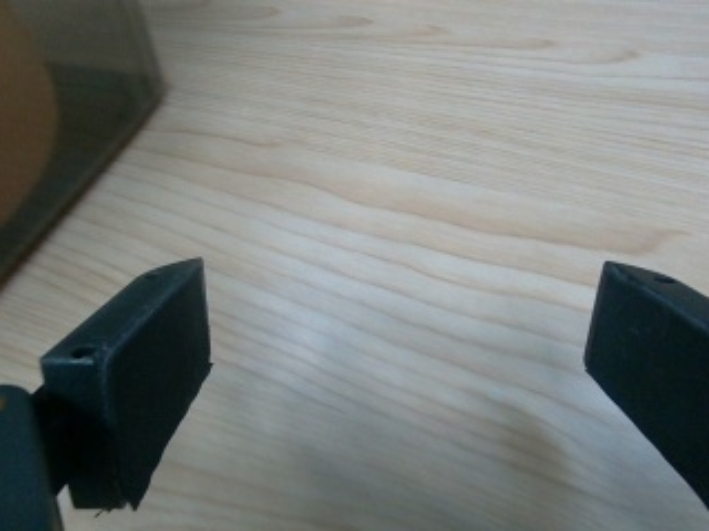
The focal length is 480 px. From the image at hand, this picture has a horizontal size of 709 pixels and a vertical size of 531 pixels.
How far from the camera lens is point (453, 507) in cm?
10.4

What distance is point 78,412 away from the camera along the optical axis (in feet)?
0.205

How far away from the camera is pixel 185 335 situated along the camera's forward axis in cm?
8.4

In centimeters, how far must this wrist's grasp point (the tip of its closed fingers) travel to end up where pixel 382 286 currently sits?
2.7

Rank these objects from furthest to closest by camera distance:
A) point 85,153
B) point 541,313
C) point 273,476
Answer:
point 85,153, point 541,313, point 273,476

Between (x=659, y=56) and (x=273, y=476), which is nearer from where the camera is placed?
(x=273, y=476)

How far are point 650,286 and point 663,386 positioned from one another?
16 mm

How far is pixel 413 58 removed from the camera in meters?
0.208

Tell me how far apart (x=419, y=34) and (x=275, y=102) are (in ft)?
0.253

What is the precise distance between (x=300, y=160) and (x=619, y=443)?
130 millimetres

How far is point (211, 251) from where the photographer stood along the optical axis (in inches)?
5.99

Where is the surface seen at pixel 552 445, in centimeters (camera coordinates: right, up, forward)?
(4.5, -4.1, 11.0)

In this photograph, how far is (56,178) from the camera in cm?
17.3

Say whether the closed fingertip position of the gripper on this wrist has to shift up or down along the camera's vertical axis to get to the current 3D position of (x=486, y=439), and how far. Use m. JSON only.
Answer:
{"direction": "down", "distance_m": 0.032}

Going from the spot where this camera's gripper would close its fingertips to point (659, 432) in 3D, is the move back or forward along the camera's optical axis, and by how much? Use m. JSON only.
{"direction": "back", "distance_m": 0.034}

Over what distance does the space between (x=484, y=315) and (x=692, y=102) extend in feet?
0.410

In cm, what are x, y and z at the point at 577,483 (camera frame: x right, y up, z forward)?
(4.9, -4.8, 10.5)

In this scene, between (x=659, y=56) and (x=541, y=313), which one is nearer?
(x=541, y=313)

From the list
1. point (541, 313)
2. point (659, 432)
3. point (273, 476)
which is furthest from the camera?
point (541, 313)

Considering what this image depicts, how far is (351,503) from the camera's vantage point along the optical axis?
0.106 meters

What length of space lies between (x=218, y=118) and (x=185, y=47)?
6.3 cm

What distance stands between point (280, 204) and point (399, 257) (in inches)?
1.80

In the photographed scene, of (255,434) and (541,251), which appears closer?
(255,434)

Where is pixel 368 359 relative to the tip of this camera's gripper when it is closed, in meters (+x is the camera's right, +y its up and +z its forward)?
(-0.004, -0.016, 0.014)

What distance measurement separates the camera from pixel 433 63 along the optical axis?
206 mm

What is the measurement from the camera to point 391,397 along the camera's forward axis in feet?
0.393

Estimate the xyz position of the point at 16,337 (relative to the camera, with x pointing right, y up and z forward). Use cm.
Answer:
(-9.9, -2.1, 13.8)
